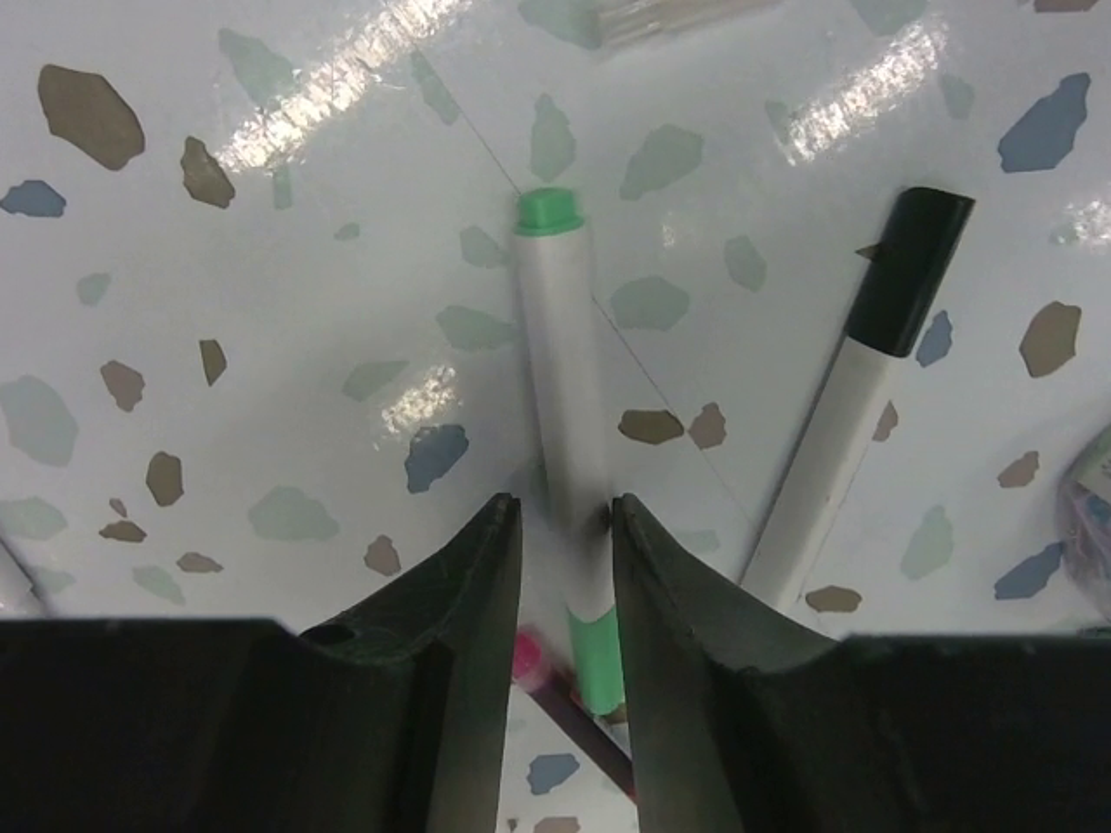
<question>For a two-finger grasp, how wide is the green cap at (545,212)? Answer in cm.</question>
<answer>1.1 cm</answer>
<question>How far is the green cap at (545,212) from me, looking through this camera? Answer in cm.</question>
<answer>12.4 cm</answer>
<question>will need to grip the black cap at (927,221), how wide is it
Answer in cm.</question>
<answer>1.2 cm</answer>
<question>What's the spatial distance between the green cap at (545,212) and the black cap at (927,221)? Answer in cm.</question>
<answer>7.0 cm</answer>
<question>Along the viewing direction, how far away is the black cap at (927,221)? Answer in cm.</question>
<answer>12.4 cm</answer>
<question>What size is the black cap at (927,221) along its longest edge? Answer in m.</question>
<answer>0.030 m</answer>
